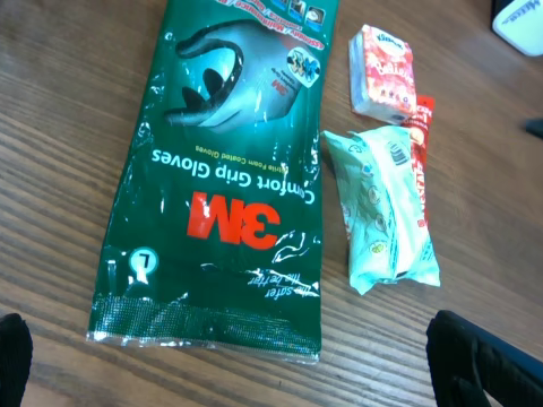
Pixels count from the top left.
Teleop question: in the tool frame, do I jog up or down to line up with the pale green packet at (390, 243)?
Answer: down
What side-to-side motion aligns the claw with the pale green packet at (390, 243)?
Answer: 10.3 centimeters right
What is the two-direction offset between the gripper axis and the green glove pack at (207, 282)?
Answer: 1.7 centimeters left, 6.4 centimeters down
